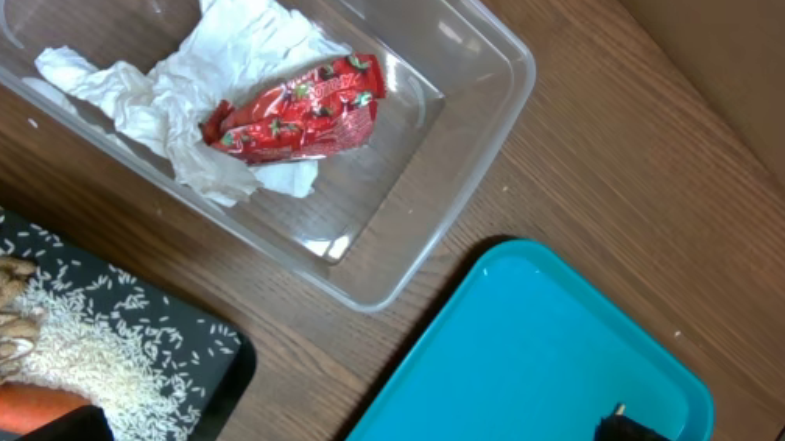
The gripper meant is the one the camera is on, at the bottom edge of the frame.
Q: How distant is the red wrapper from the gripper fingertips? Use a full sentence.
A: From the fingertips, the distance to the red wrapper comes to 0.244 m.
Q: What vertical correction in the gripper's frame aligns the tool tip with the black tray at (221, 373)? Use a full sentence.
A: The up/down move of the end effector in its own frame that lines it up with the black tray at (221, 373) is 0.167 m down.
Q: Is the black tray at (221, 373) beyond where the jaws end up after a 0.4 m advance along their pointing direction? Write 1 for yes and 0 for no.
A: 0
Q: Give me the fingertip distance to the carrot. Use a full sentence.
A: The distance separating the carrot from the fingertips is 0.319 m.
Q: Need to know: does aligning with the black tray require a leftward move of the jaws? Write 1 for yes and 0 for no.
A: 1
